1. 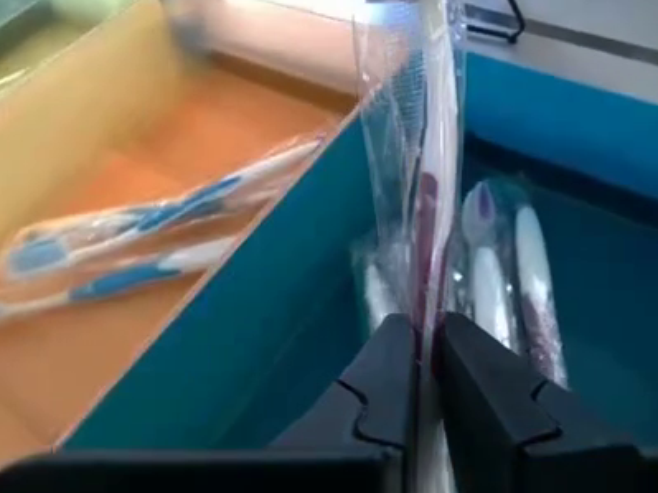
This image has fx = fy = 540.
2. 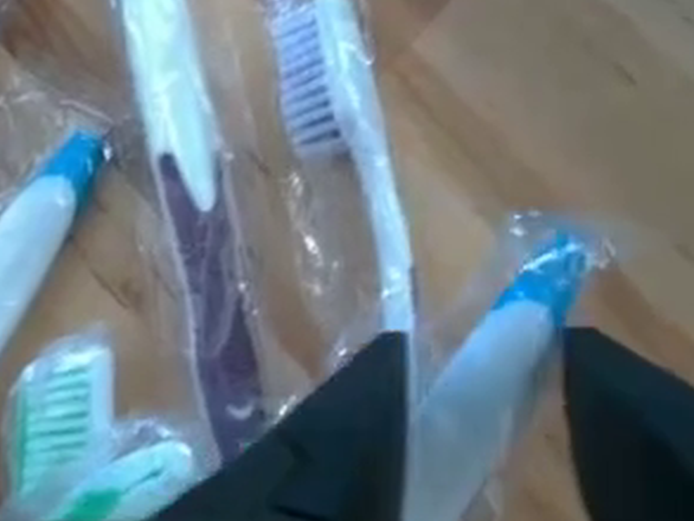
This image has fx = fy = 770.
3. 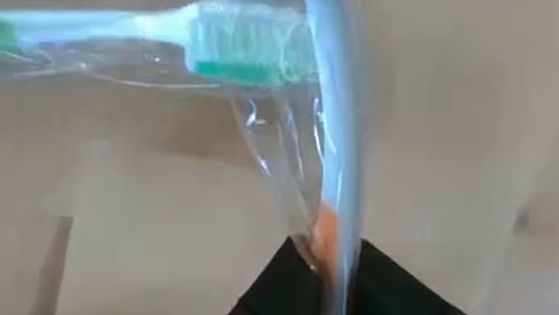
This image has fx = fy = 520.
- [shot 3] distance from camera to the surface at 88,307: 13.8 centimeters
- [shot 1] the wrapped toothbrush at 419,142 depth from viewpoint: 14.0 centimeters
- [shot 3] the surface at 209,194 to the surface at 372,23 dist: 6.0 centimeters
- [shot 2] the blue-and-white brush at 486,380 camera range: 12.1 centimeters
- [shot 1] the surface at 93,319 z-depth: 28.3 centimeters
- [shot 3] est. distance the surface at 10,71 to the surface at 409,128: 10.1 centimeters
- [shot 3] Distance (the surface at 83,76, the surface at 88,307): 6.2 centimeters
